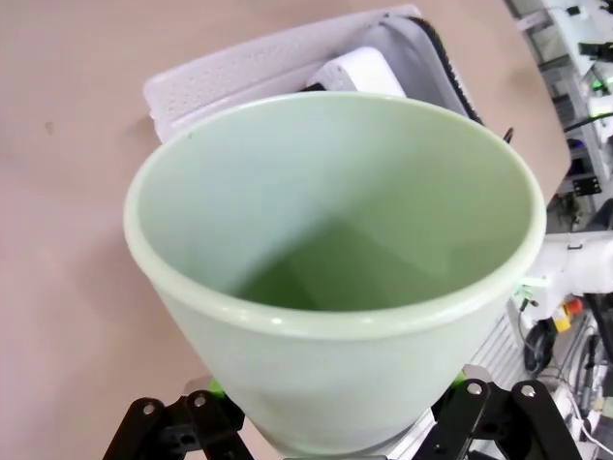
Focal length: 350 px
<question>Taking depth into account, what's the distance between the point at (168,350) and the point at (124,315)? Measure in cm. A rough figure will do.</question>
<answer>about 5cm</answer>
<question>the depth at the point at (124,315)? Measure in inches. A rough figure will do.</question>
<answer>about 10in</answer>
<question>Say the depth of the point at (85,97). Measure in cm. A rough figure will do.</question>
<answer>about 24cm</answer>
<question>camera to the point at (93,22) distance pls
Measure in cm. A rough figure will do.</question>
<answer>about 24cm</answer>
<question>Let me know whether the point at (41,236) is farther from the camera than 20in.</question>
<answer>nope</answer>
